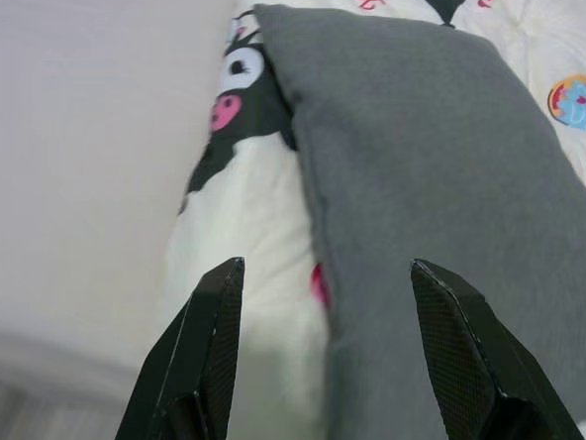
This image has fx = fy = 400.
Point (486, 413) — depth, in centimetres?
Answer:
I'd estimate 7 cm.
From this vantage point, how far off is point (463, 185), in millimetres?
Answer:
Depth: 275 mm.
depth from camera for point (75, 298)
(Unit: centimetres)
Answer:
Somewhere near 31 cm.
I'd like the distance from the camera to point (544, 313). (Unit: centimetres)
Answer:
Somewhere near 24 cm.
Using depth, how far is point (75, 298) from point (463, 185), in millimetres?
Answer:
That's roughly 295 mm.
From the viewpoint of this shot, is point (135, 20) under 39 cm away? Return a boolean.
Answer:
False
